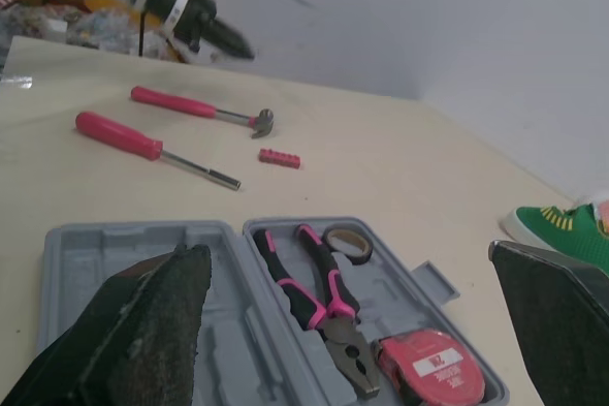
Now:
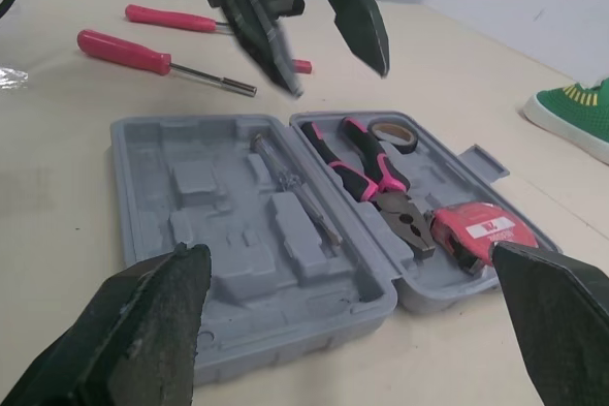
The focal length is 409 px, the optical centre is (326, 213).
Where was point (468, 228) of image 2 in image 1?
[414, 364]
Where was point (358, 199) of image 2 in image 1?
[304, 327]
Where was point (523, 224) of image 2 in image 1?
[471, 357]
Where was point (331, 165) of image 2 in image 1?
[280, 283]
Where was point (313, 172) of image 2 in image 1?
[259, 293]
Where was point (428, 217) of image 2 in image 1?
[376, 347]
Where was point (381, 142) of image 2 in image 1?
[335, 253]
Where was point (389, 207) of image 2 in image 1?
[336, 336]
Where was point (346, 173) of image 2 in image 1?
[294, 293]
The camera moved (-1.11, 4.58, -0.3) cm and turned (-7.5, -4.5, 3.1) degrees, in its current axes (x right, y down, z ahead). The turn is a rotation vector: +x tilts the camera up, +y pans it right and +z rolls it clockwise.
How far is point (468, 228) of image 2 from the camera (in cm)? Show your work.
In image 1: (414, 364)
Lens distortion: small
With the camera's turn undone = (414, 364) rotated by (7.5, 4.5, -3.1) degrees = (451, 302)
Disparity in y = 302 - 228 = 74 px
Pixels from centre = 302 - 213 = 89 px
Depth = (focal length * move down - pixels from centre * move ahead) / disparity = (409 * 4.58 - 89 * (-0.3)) / 74 = (1873.22 - (-26.7)) / 74 = 1899.92 / 74 = 25.7 cm
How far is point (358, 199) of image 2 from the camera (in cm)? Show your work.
In image 1: (304, 327)
Lens distortion: small
With the camera's turn undone = (304, 327) rotated by (7.5, 4.5, -3.1) degrees = (341, 271)
Disparity in y = 271 - 199 = 72 px
Pixels from centre = 271 - 213 = 58 px
Depth = (focal length * move down - pixels from centre * move ahead) / disparity = (409 * 4.58 - 58 * (-0.3)) / 72 = (1873.22 - (-17.4)) / 72 = 1890.62 / 72 = 26.3 cm
